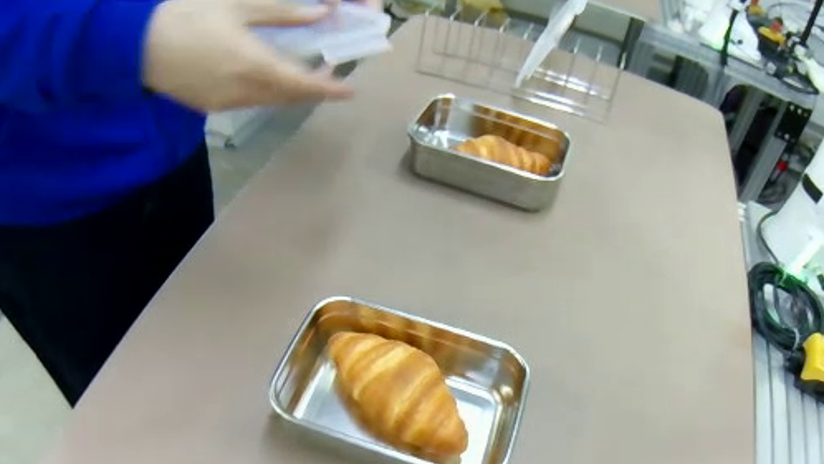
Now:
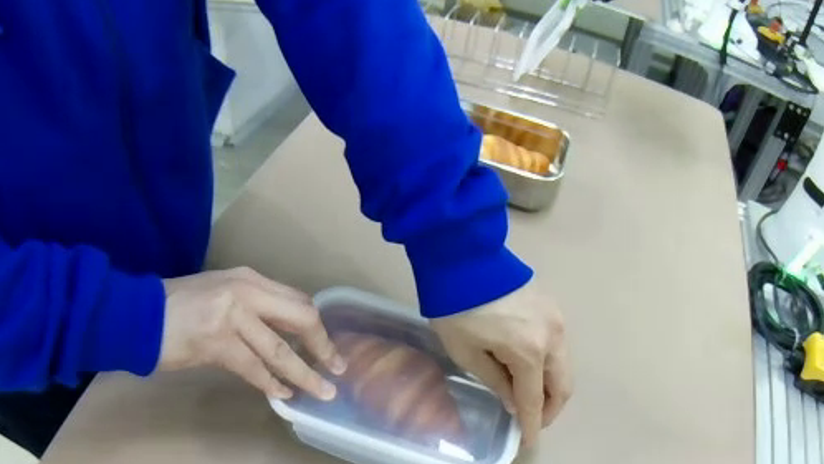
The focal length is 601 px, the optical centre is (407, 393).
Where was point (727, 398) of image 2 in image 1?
[727, 398]
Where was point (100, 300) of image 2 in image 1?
moved
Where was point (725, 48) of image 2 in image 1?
[726, 49]
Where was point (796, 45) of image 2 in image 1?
[797, 46]
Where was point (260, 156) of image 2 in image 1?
[261, 157]
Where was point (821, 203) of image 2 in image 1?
[816, 199]
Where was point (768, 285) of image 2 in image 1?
[768, 286]
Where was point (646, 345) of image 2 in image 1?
[646, 345]
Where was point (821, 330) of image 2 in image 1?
[821, 331]
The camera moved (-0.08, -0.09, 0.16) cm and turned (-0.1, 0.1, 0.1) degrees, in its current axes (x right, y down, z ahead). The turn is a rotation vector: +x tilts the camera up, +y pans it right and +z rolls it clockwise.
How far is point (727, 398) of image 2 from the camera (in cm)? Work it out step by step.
In image 1: (727, 398)
Lens distortion: too large to triangulate
Depth ≈ 54.7 cm
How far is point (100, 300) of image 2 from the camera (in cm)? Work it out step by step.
In image 1: it moved, so can't triangulate
Depth ≈ 35.8 cm
